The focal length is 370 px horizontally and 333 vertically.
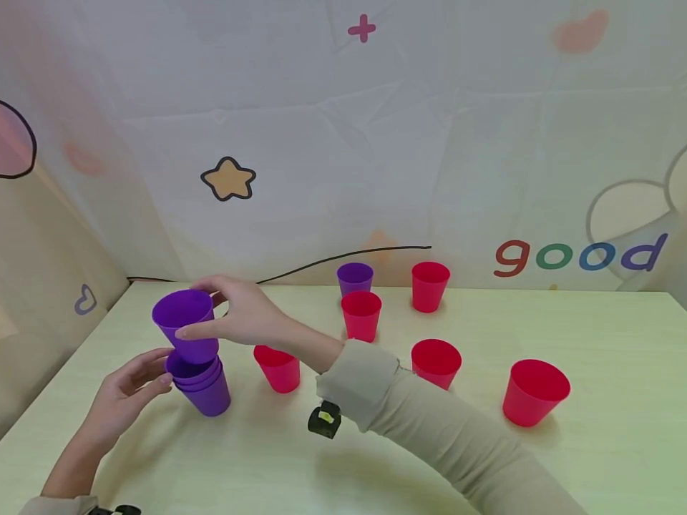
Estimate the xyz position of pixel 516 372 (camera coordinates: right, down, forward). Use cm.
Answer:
(20.5, 15.1, 44.6)

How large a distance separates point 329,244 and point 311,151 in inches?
7.24

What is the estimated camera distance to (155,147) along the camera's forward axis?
56.5 centimetres

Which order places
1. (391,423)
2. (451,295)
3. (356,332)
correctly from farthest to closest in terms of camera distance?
(451,295) > (356,332) > (391,423)

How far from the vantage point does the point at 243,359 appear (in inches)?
22.34

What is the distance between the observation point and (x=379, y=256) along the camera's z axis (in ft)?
2.209

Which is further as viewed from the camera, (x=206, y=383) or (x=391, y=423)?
(x=206, y=383)

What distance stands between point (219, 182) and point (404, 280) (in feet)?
1.230

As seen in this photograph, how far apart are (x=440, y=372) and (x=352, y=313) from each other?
162 mm

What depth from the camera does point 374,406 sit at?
1.045ft

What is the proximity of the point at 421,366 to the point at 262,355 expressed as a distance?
204 millimetres

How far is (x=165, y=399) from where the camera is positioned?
1.669 feet

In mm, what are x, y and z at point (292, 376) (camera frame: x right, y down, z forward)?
(-70, 181, 499)

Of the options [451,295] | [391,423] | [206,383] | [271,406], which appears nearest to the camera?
[391,423]

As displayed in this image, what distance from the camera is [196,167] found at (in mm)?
573

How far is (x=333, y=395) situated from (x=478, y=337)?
34.4 centimetres

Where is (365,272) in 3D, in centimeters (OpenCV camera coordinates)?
(3.6, 2.8, 61.7)

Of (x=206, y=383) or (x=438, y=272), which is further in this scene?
(x=438, y=272)

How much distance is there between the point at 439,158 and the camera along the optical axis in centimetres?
56.7

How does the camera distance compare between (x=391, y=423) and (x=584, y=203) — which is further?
(x=584, y=203)

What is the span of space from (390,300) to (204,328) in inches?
15.44

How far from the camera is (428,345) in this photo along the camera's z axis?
480mm

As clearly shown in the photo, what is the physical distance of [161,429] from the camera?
48.1 cm
